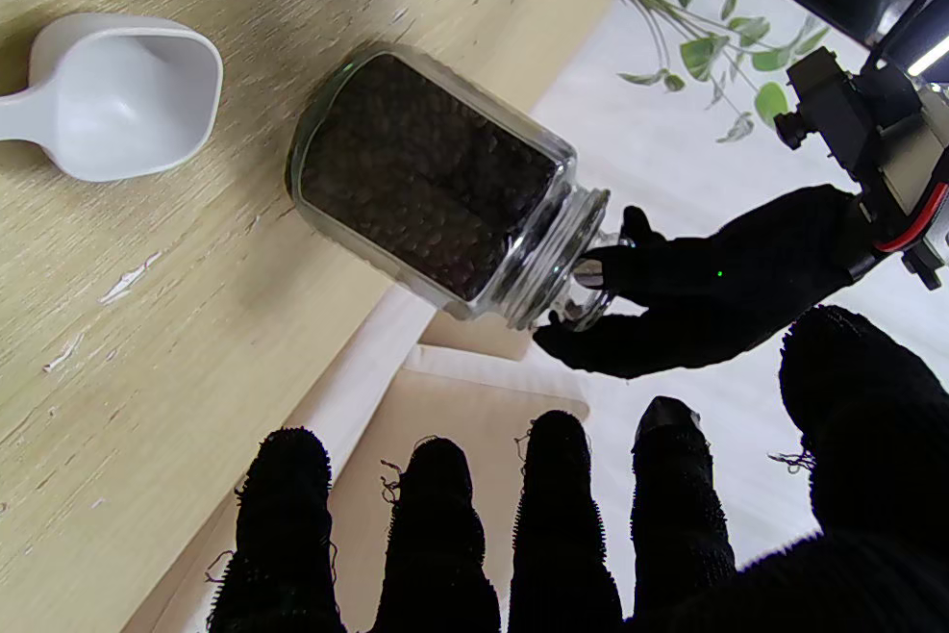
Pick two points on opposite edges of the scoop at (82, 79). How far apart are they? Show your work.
Real span ≈ 4.1 cm
Opposite edges: (75, 178), (88, 13)
Apparent span = sqrt((88 - 75)^2 + (178 - 13)^2) = 166 px
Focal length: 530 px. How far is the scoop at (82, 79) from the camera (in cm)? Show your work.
Depth = focal length * real span / apparent span = 530 * 4.1 / 166 = 13.1 cm
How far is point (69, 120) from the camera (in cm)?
12.9
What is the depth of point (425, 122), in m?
0.252
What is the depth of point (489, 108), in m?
0.259
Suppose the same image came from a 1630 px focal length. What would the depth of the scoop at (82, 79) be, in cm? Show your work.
Depth = focal length * real span / apparent span = 1630 * 4.1 / 166 = 40.3 cm
